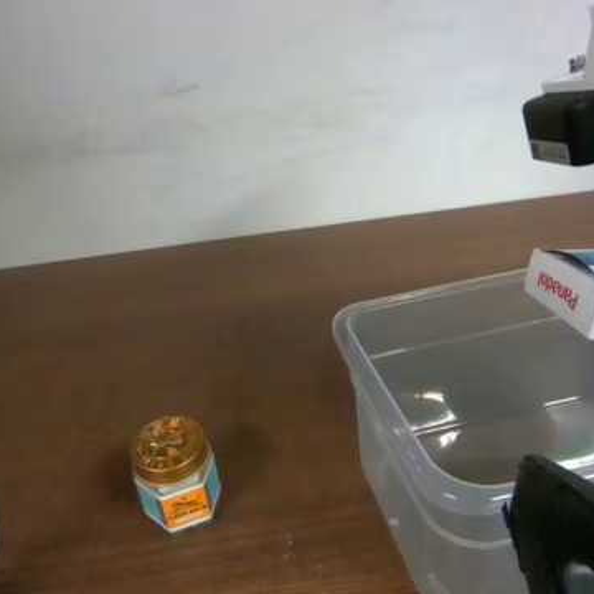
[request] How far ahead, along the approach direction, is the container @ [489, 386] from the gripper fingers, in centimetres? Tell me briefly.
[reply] Something like 19.5 cm.
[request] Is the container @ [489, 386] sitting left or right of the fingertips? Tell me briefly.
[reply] Right, as far as I can tell.
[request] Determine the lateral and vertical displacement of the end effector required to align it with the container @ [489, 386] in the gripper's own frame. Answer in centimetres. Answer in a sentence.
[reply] It's 14.0 cm right and 11.7 cm down.
